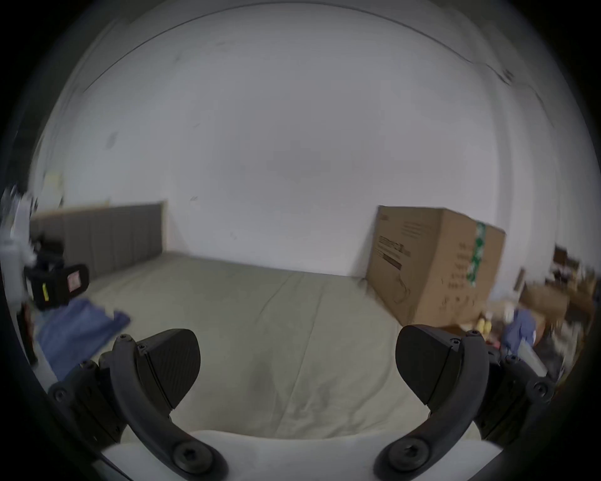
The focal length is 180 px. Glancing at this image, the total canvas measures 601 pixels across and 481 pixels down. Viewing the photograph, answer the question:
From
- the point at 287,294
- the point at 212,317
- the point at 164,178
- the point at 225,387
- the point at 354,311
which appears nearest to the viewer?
the point at 225,387

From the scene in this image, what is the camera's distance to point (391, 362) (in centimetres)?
41.5

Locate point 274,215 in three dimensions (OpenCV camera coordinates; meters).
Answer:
(-0.163, -0.160, 1.089)

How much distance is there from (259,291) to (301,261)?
0.41m

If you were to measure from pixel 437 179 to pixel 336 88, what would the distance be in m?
0.93

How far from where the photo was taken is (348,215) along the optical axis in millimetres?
1076

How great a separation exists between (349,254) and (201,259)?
99.8 cm

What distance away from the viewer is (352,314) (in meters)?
0.69

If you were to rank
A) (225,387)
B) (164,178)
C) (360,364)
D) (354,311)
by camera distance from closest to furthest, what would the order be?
(225,387)
(360,364)
(354,311)
(164,178)

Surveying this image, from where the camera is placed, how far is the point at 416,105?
0.86 m

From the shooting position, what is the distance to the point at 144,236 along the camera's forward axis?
2.832 feet

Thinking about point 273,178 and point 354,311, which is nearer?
point 354,311

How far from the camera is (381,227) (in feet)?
3.29

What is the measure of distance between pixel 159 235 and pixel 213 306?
84.5cm

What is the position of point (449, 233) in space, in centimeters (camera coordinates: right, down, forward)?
(52.9, -2.8, 48.8)

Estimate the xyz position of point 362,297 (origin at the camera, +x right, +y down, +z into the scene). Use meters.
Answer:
(0.319, 0.291, 0.848)

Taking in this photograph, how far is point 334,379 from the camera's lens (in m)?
0.36

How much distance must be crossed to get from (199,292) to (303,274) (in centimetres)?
61.5

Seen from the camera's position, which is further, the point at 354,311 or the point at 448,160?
the point at 448,160

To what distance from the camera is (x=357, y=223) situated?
1.08m

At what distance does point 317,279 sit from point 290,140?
864 millimetres

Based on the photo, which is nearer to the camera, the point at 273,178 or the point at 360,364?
the point at 360,364

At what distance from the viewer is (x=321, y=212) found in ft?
3.54
